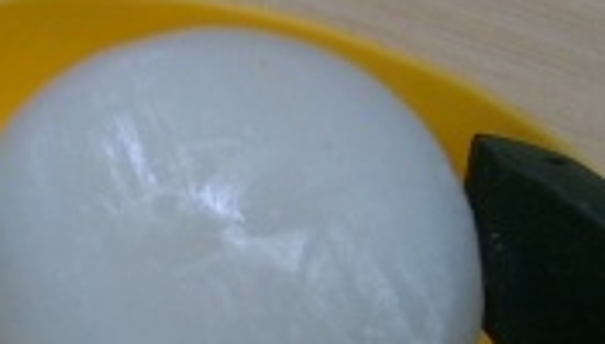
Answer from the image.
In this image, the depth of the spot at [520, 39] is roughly 7.3 in.
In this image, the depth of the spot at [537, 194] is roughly 3.5 in.
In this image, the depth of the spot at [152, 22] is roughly 4.0 in.
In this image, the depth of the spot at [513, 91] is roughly 7.0 in.
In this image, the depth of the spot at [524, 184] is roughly 3.5 in.
